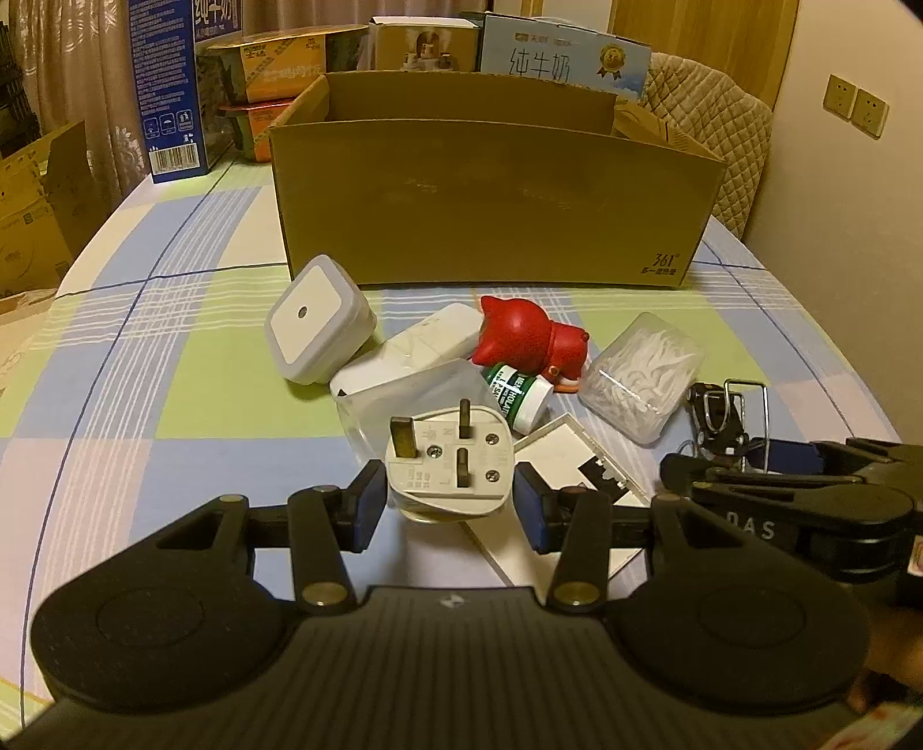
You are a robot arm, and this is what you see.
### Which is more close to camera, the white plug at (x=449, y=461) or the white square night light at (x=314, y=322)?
white plug

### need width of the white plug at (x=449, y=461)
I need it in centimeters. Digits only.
4.8

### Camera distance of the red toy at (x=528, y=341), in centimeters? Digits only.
24.1

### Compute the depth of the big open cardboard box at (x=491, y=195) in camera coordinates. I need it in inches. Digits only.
10.5

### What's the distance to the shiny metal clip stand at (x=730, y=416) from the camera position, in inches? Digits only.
8.4

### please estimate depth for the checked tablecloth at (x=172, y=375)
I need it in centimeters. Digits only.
24.1

